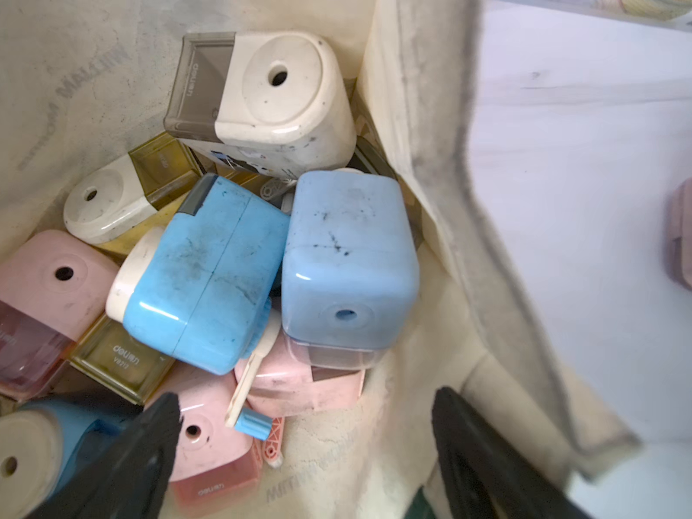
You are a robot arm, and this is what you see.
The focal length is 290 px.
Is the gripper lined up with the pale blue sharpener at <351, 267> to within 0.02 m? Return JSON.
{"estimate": false}

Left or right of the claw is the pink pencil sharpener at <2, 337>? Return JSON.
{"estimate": "left"}

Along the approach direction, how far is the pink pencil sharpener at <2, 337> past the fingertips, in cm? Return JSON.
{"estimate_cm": 5.3}

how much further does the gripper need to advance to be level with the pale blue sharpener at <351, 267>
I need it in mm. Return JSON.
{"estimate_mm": 25}

